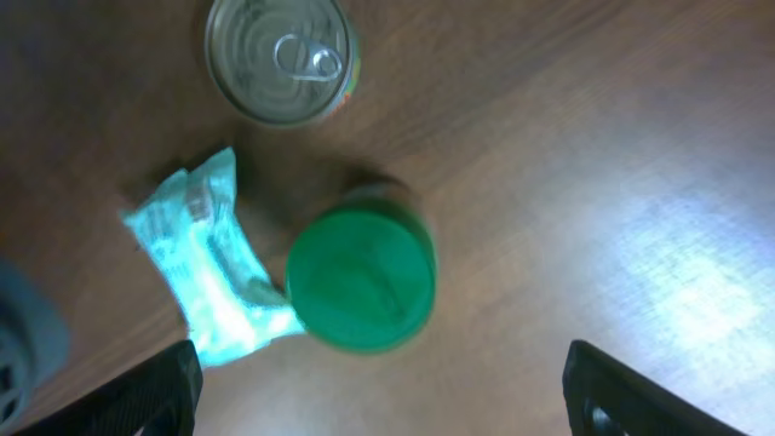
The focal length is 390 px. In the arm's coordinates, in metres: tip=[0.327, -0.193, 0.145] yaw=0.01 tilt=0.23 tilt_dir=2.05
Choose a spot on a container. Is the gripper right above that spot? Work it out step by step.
Container: pixel (361, 259)
Going straight down, the gripper lands at: (402, 264)
Gap right in the picture ≈ -0.018 m
Gap up in the picture ≈ 0.001 m
Picture right, in the arm's axes = (cos(yaw), sin(yaw)) = (cos(0.01), sin(0.01)) = (1.000, 0.010)
Picture up, in the arm's axes = (-sin(yaw), cos(yaw)) = (-0.010, 1.000)
Move = gap right · picture right + gap up · picture up = -0.018 · (1.000, 0.010) + 0.001 · (-0.010, 1.000) = (-0.018, 0.001) m
New position = tip + move = (0.327, -0.193) + (-0.018, 0.001) = (0.309, -0.192) m
Length of the move = √((-0.018)² + 0.001²) = 0.018 m
Lined up (within 0.02 m)? 0.018 < 0.02, so yes
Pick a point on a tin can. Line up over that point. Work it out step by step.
Tin can: pixel (281, 42)
Going straight down, the gripper lands at: (402, 264)
Gap right in the picture ≈ -0.066 m
Gap up in the picture ≈ 0.097 m
Picture right, in the arm's axes = (cos(yaw), sin(yaw)) = (cos(0.01), sin(0.01)) = (1.000, 0.010)
Picture up, in the arm's axes = (-sin(yaw), cos(yaw)) = (-0.010, 1.000)
Move = gap right · picture right + gap up · picture up = -0.066 · (1.000, 0.010) + 0.097 · (-0.010, 1.000) = (-0.067, 0.096) m
New position = tip + move = (0.327, -0.193) + (-0.067, 0.096) = (0.260, -0.097) m
Length of the move = √((-0.067)² + 0.096²) = 0.117 m
Lined up before the move (within 0.02 m)? 0.117 ≥ 0.02, so no
